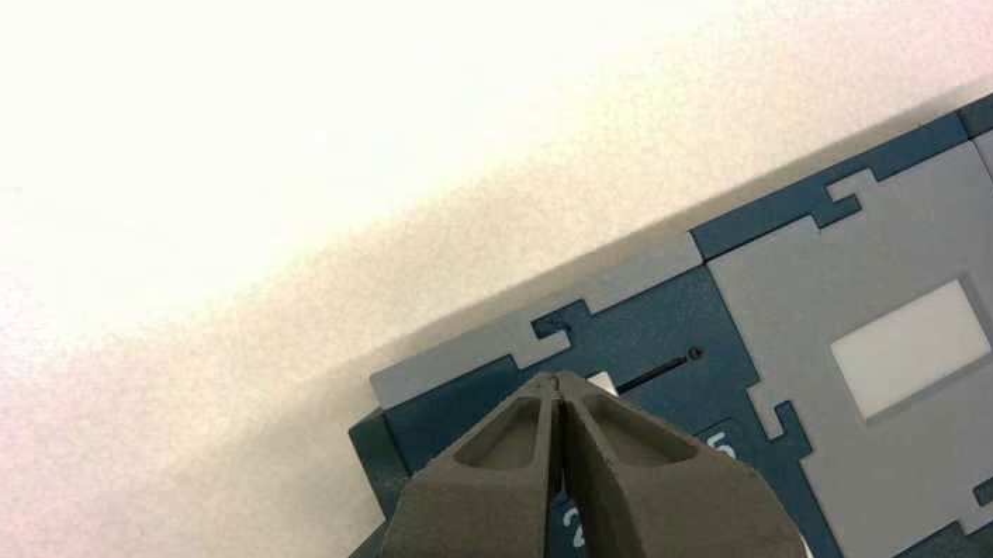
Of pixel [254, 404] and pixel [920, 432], pixel [254, 404] is lower.
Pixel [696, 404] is 8.6 centimetres above the tabletop.
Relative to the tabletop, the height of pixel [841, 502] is 8.5 centimetres.
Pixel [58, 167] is 0.0 centimetres above the tabletop.
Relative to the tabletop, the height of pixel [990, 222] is 8.6 centimetres.
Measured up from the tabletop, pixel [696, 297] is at 8.6 centimetres.
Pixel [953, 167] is 8.6 centimetres above the tabletop.
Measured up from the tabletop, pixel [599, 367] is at 8.6 centimetres.
